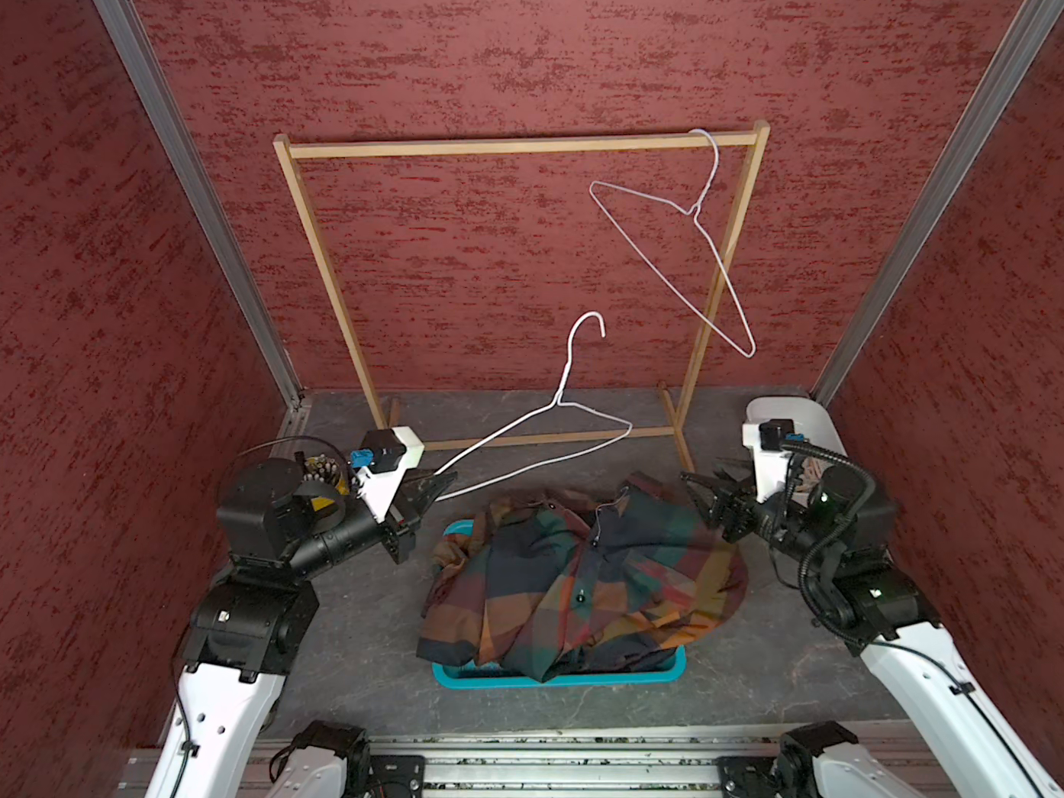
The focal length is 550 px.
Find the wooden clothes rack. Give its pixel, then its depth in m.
(294, 147), 0.673 m
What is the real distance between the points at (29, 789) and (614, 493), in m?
0.777
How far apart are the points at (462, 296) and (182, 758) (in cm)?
84.0
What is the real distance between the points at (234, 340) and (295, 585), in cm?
73.5
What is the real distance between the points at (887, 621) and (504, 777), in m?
0.540
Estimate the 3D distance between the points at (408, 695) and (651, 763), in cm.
36.7
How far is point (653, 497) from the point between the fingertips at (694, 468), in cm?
9.2
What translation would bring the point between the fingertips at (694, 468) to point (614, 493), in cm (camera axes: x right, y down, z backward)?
-9.2, 4.1, -9.7
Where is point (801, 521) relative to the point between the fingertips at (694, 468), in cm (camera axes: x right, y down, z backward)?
8.2, 5.3, 11.6
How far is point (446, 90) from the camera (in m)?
0.790
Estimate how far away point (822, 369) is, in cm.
121.1
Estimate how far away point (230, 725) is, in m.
0.413
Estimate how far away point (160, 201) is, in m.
0.827
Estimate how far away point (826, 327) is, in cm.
113.0
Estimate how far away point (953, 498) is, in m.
0.887
